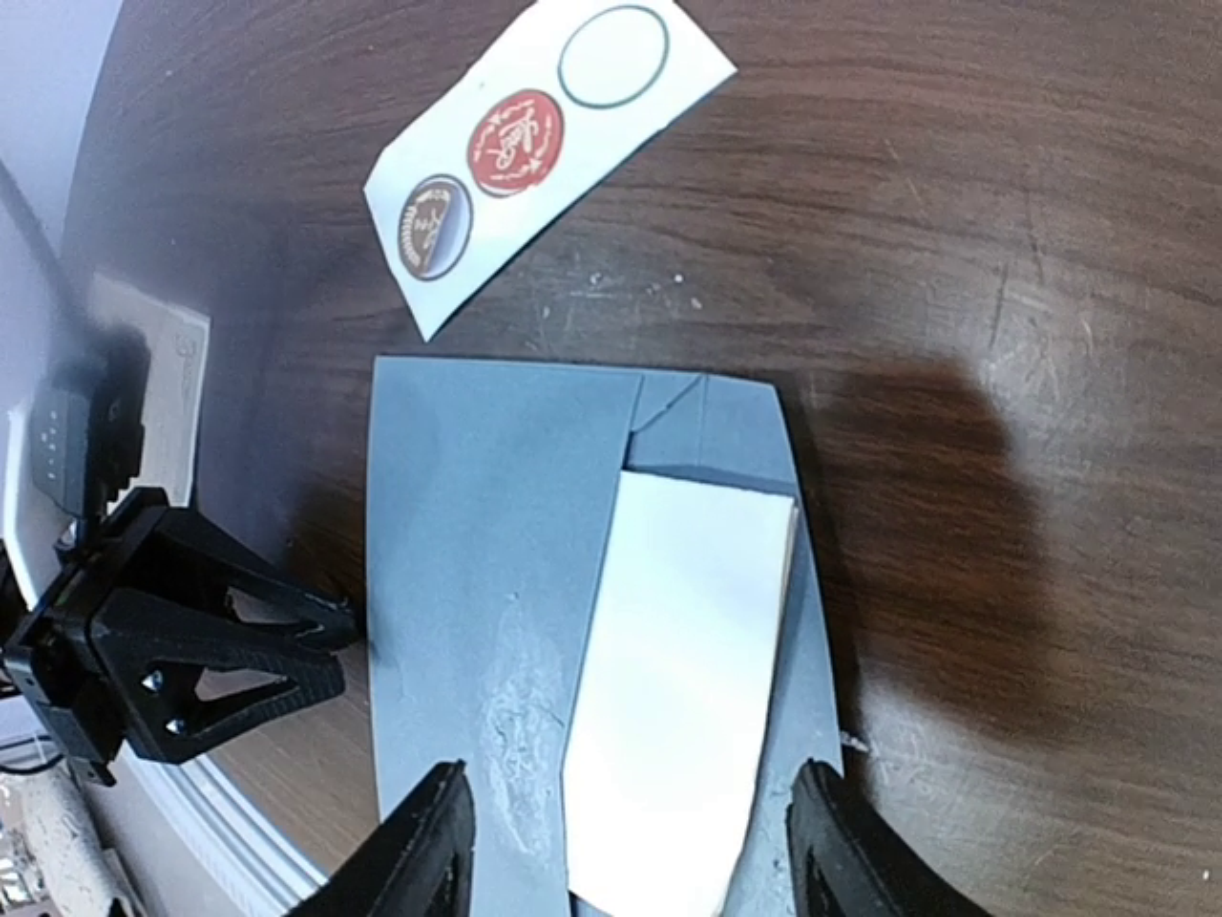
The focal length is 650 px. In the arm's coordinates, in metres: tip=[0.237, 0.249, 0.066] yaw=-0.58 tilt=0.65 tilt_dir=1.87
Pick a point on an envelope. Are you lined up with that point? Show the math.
Envelope: at (499, 459)
Where the gripper would land if it went straight down: (748, 691)
Gap right in the picture ≈ -0.070 m
Gap up in the picture ≈ 0.054 m
Picture right, in the arm's axes = (cos(yaw), sin(yaw)) = (cos(-0.58), sin(-0.58)) = (0.836, -0.548)
Picture up, in the arm's axes = (-sin(yaw), cos(yaw)) = (0.548, 0.836)
Move = gap right · picture right + gap up · picture up = -0.070 · (0.836, -0.548) + 0.054 · (0.548, 0.836) = (-0.029, 0.084) m
Target = tip + move = (0.237, 0.249) + (-0.029, 0.084) = (0.208, 0.333) m
Length of the move = √((-0.029)² + 0.084²) = 0.089 m
Lined up (within 0.02 m)? 0.089 ≥ 0.02, so no
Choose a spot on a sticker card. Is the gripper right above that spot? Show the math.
Sticker card: at (583, 77)
Where the gripper would land if it went straight down: (748, 691)
Gap right in the picture ≈ -0.039 m
Gap up in the picture ≈ 0.155 m
Picture right, in the arm's axes = (cos(yaw), sin(yaw)) = (cos(-0.58), sin(-0.58)) = (0.836, -0.548)
Picture up, in the arm's axes = (-sin(yaw), cos(yaw)) = (0.548, 0.836)
Move = gap right · picture right + gap up · picture up = -0.039 · (0.836, -0.548) + 0.155 · (0.548, 0.836) = (0.052, 0.151) m
Target = tip + move = (0.237, 0.249) + (0.052, 0.151) = (0.289, 0.400) m
Length of the move = √(0.052² + 0.151²) = 0.160 m
Lined up (within 0.02 m)? 0.160 ≥ 0.02, so no
